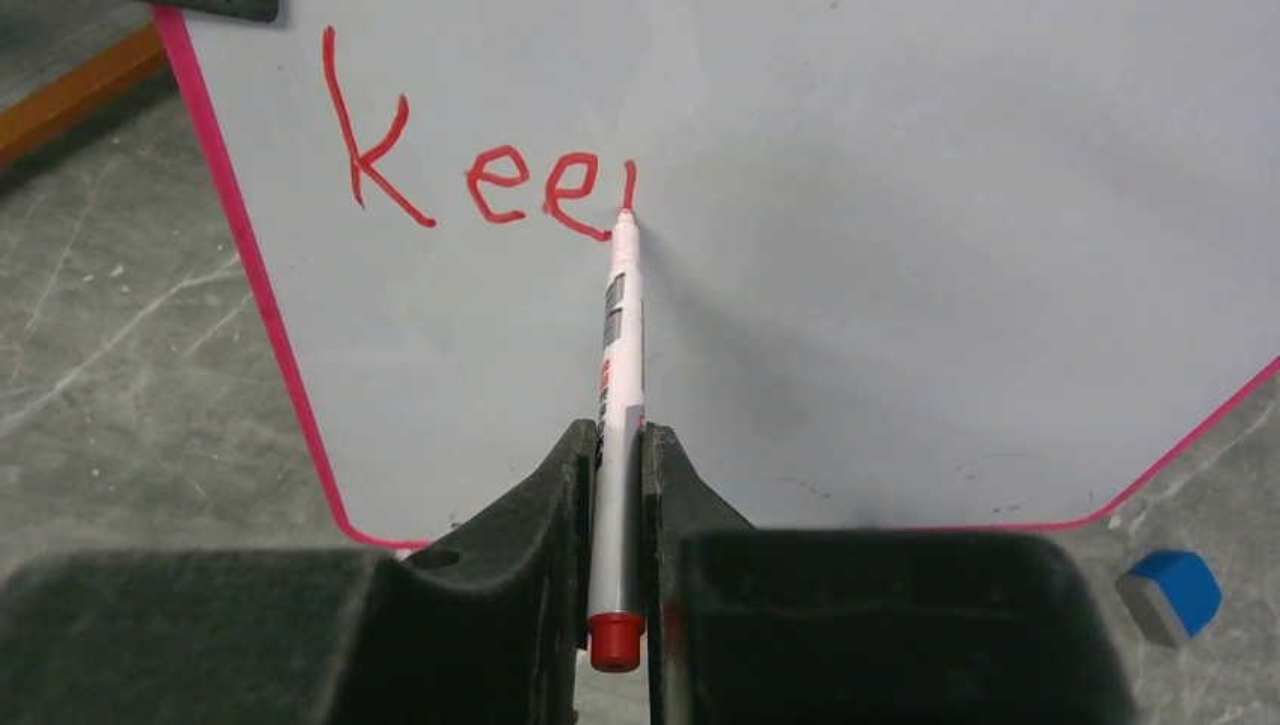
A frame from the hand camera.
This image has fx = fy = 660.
**How far does the whiteboard at (957,185) lie from the point of view of this shot?
A: 207 mm
B: 417 mm**
A: 207 mm

**Can you tell me whether the blue eraser at (1170,592) or the white marker at (615,604) is closer to the camera?
A: the blue eraser
B: the white marker**
B: the white marker

**Would the blue eraser at (1170,592) go between two walls 80 mm apart?
A: Yes
B: No**
A: Yes

